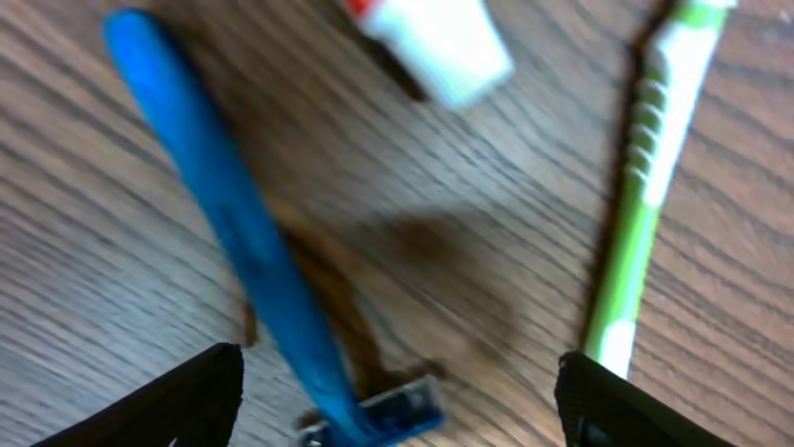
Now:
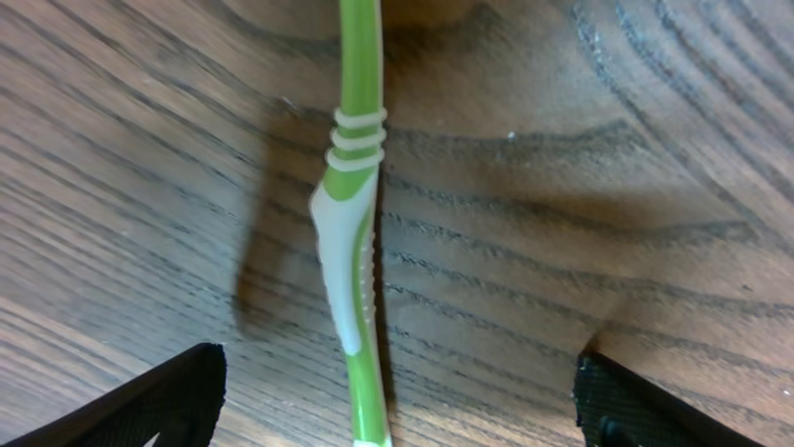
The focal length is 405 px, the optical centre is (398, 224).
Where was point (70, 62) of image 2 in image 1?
out of view
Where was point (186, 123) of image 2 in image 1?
[528, 0]
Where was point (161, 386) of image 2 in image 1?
on the gripper
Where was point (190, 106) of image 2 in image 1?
out of view
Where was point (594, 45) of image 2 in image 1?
out of view
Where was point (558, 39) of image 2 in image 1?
out of view
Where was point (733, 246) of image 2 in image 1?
out of view
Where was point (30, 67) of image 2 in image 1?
out of view
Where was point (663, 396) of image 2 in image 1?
on the gripper
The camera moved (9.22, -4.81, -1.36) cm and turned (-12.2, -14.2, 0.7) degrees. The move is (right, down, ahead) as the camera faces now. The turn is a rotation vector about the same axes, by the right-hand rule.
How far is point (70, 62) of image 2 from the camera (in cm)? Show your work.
In image 1: out of view, so can't triangulate
Depth: about 7.8 cm
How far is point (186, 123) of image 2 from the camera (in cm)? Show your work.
In image 1: (528, 0)
Lens distortion: small
Without the rotation = (528, 0) rotated by (12.2, 14.2, -0.7) degrees = (684, -177)
Parallax in x = 684 - 186 = 498 px
Pixels from centre = 684 - 398 = 286 px
Depth = (focal length * move right - pixels from centre * move ahead) / parallax = (405 * 9.22 - 286 * (-1.36)) / 498 = (3734.1 - (-388.96)) / 498 = 4123.06 / 498 = 8.3 cm
